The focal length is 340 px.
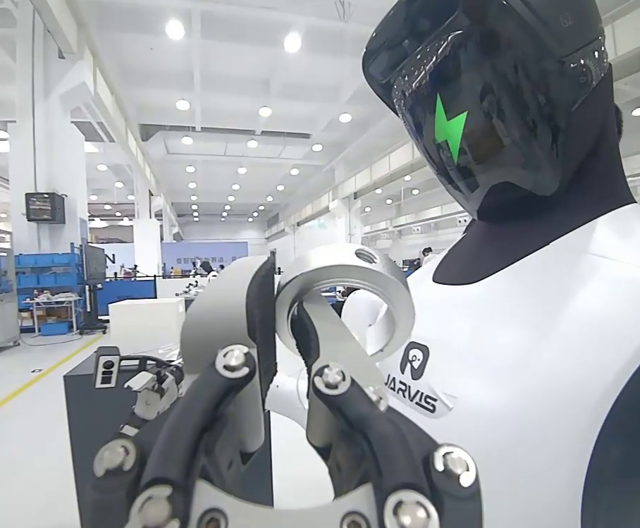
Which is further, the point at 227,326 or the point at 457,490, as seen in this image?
the point at 227,326

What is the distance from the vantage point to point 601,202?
28.9 cm

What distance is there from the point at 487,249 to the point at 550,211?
0.188ft

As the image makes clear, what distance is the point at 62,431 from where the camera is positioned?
231.2 cm

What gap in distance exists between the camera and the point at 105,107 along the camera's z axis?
17.990 feet

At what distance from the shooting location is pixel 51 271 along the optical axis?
205.20 inches

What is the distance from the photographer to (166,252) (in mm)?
7132

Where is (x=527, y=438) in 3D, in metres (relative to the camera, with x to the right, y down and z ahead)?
(0.134, 0.112, 0.217)

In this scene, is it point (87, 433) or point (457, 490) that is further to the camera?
point (87, 433)

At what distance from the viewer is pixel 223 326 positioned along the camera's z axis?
9.5 cm

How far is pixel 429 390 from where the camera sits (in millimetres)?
269

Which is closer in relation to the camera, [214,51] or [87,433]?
[87,433]

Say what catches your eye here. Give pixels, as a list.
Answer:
- big metal ring (337, 265)

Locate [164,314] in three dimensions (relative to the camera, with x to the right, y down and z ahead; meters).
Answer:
(-0.598, 0.191, 1.237)

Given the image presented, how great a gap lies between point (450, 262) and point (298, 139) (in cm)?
813.4

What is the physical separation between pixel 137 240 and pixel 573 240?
797.2 cm

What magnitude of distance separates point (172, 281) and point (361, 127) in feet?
17.172

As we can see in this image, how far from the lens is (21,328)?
204.01 inches
